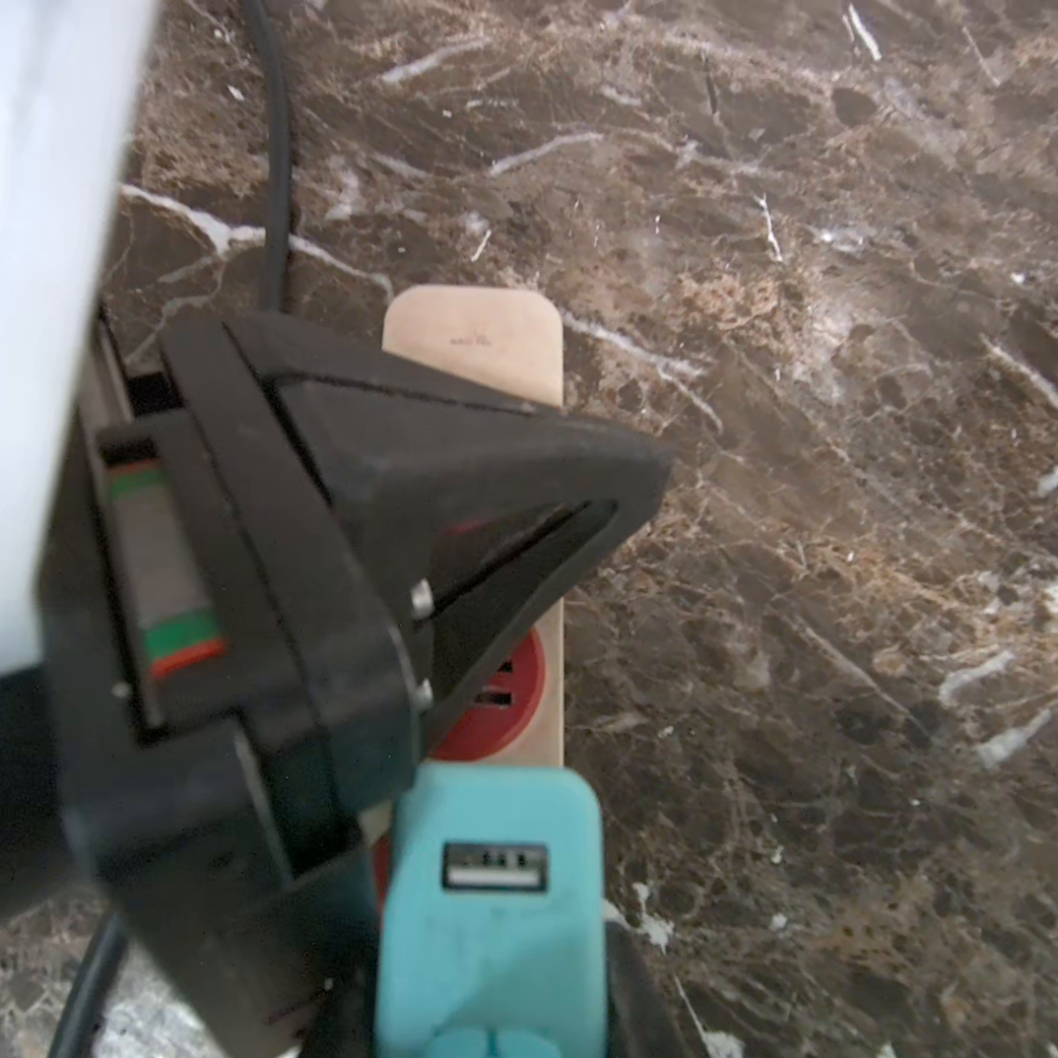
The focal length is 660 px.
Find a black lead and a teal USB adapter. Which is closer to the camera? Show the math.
Black lead: pixel (272, 154), depth ≈ 21.8 cm
Teal USB adapter: pixel (491, 900), depth ≈ 7.4 cm
Comparison: 7.4 < 21.8
Answer: teal USB adapter
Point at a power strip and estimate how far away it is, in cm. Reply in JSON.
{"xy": [470, 338], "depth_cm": 16.4}
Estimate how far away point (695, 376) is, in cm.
19.7
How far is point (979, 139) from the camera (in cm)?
22.6
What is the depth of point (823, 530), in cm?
18.3
